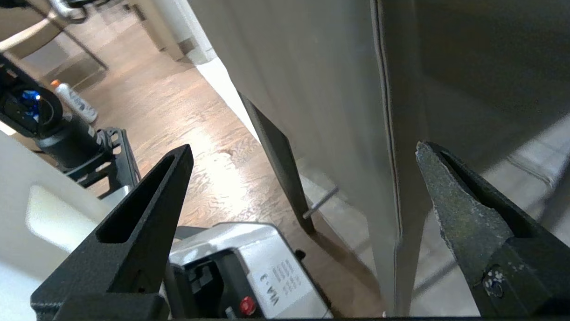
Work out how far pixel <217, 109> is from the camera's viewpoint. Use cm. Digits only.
139.7
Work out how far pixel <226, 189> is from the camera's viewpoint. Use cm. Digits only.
106.6
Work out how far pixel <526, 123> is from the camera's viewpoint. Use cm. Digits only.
27.2
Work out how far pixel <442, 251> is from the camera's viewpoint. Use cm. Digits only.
73.3
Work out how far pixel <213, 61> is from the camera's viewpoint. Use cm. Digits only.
172.4
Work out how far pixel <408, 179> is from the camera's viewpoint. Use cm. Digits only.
21.0
